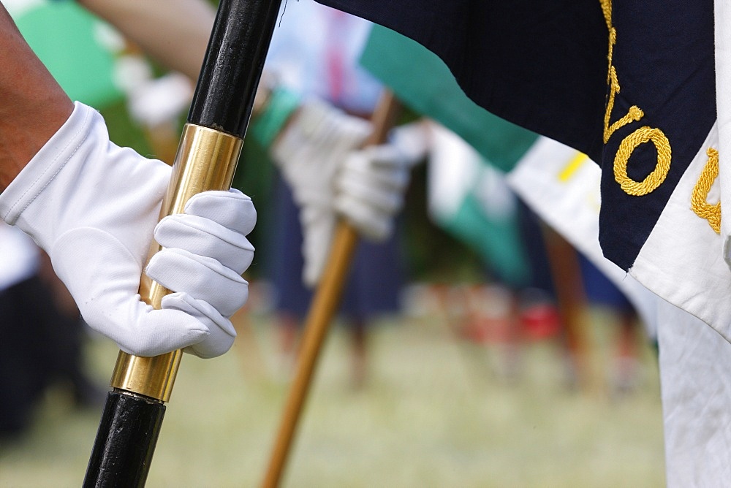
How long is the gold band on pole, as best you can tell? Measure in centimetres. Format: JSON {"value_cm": 15.8}
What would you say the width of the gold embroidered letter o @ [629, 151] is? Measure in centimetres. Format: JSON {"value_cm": 4.0}
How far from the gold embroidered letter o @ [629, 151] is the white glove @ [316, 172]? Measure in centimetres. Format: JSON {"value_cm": 56.8}
